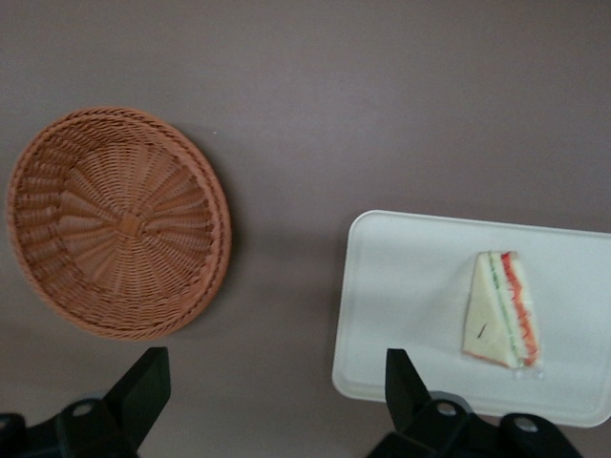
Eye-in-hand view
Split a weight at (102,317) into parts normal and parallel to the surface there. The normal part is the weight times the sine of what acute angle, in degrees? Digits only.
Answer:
36
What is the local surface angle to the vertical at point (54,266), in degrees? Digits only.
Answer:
33
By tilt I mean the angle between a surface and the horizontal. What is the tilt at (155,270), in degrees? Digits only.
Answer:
3
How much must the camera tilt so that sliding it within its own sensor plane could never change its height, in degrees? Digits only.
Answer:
10
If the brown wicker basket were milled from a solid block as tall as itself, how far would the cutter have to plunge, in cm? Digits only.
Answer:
4.5
